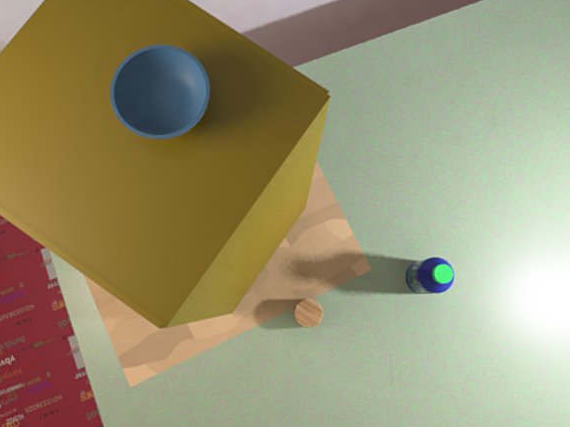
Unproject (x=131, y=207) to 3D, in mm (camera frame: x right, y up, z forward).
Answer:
(-128, 5, 440)

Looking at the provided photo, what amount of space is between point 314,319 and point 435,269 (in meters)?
0.23

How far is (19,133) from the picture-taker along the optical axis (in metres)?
0.45

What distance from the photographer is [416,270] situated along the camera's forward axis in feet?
2.96

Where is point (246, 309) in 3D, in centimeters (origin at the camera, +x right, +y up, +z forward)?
(-7.1, -17.7, 96.8)

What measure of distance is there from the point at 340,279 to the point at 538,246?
1.251 feet

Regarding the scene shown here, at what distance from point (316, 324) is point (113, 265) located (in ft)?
1.81

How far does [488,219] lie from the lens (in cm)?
99.7

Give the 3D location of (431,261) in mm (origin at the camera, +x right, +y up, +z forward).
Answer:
(245, -81, 877)

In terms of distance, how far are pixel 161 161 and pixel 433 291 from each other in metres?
0.58

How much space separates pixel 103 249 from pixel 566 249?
2.884 feet

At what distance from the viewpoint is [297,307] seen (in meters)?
0.93

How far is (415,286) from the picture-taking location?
92.5cm

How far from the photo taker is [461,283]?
3.204 feet

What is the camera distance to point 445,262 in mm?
877

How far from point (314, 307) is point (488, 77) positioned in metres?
0.57

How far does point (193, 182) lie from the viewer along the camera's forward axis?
0.44m

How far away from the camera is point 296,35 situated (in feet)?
4.18
